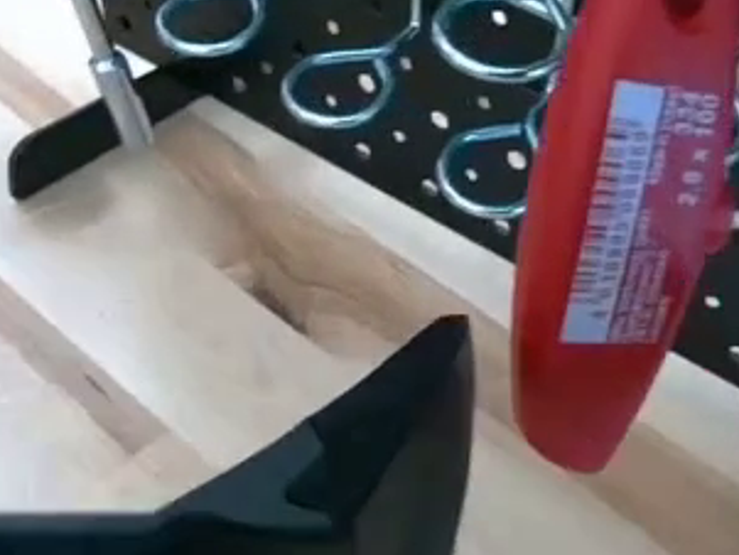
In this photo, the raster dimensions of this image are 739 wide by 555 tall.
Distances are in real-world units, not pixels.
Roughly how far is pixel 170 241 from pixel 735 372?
178 mm

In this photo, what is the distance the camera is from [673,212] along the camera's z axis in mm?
93

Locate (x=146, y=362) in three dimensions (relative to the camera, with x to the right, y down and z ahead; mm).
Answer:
(-60, 23, 240)

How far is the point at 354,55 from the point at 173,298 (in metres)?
0.09

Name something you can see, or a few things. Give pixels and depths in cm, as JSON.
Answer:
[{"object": "red-handled key", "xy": [632, 168], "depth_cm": 9.0}]

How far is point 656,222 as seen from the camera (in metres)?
0.09

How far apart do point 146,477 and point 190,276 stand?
6.6 centimetres

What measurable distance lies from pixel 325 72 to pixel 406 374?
6.75 inches

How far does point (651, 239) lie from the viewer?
0.09 m

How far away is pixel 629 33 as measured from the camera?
0.276 feet

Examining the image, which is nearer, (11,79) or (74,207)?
(74,207)

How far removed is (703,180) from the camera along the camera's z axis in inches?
3.63

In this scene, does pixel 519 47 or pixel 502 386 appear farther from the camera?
pixel 502 386

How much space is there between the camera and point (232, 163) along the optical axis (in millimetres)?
294

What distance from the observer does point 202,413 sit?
0.23m

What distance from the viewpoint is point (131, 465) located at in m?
0.22

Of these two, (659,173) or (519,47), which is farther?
(519,47)

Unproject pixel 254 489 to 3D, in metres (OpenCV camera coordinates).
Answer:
(-0.008, 0.016, 0.066)
